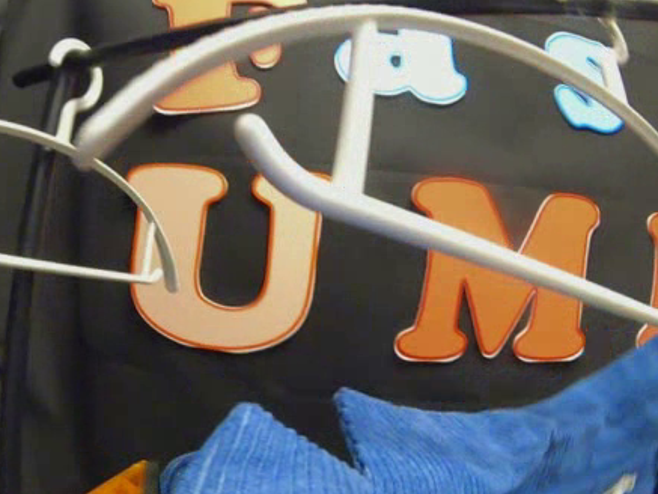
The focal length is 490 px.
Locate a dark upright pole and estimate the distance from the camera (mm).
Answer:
(18, 344), 253 mm

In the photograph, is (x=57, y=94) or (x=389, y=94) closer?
(x=57, y=94)

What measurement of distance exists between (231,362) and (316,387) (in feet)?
0.44

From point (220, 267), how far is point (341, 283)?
0.18 meters

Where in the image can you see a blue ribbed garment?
(493, 479)

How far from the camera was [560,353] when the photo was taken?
0.74 meters

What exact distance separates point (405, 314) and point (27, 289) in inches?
21.71

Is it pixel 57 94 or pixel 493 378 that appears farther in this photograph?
pixel 493 378

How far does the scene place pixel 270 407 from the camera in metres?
0.68

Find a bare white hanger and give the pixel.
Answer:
[356, 127]

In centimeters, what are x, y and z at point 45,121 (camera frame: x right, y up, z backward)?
(-18.8, 10.0, -27.6)

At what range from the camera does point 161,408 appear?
66.6 cm

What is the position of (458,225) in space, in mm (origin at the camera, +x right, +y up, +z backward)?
(201, 35, -721)

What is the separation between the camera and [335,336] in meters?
0.69

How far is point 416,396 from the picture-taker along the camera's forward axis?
2.318 feet

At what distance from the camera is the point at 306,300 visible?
27.13 inches

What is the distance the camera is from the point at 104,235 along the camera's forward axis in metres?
0.68

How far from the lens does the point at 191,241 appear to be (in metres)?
0.67

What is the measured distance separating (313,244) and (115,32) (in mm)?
520
